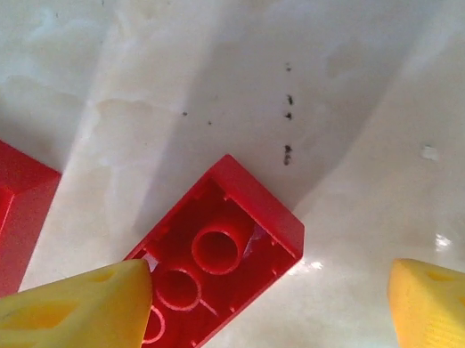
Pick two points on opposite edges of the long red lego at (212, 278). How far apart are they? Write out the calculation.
Actual size ≈ 3.3 cm
Edge pixels: (157, 223), (242, 308)
Size in the image = √((242 - 157)² + (308 - 223)²) = 120 px
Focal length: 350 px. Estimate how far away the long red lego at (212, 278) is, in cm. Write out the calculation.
Depth = focal length × actual size / size in the image = 350 × 3.3 / 120 = 9.6 cm
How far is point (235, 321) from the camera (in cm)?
11.8
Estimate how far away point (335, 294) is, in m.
0.111
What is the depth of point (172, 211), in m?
0.096
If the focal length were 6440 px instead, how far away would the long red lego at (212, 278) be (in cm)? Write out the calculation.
Depth = focal length × actual size / size in the image = 6440 × 3.3 / 120 = 177.1 cm
